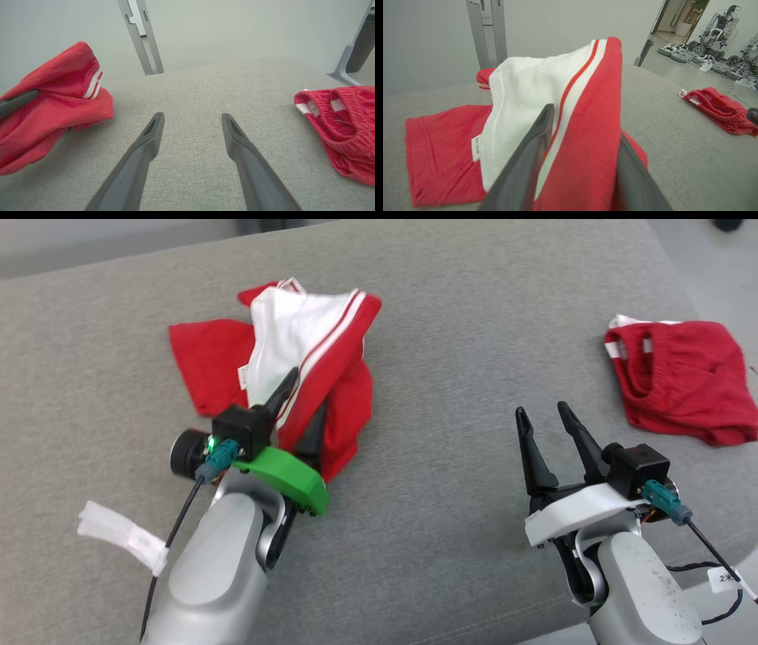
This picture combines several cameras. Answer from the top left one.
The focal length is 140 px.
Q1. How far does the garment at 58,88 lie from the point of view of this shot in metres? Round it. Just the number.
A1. 0.18

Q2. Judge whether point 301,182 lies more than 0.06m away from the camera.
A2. yep

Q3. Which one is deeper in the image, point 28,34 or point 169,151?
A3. point 28,34

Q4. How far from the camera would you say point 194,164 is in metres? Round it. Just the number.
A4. 0.17

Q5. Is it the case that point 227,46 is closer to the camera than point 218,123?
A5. nope

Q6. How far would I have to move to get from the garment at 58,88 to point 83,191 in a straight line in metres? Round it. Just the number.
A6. 0.13

